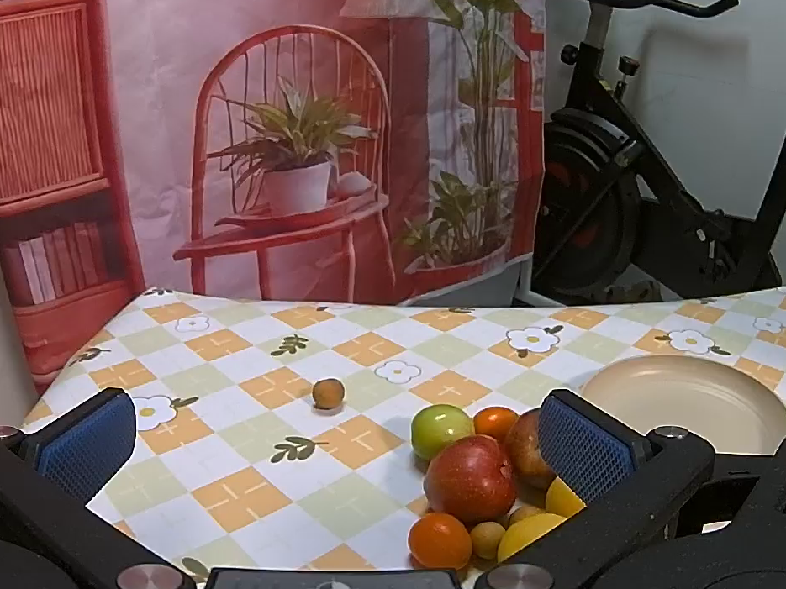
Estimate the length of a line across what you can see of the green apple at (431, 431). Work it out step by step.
Real size ≈ 4.6 cm
Opposite edges: (411, 443), (463, 412)
Apparent size = √((463 - 411)² + (443 - 412)²) = 61 px
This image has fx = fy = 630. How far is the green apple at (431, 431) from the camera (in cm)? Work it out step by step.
Distance from the camera = focal length · real size / apparent size = 630 · 4.6 / 61 = 47.5 cm
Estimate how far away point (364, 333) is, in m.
0.668
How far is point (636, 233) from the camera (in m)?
1.465
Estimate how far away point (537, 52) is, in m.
1.412
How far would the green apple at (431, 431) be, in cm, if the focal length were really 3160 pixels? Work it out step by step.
Distance from the camera = focal length · real size / apparent size = 3160 · 4.6 / 61 = 238.3 cm
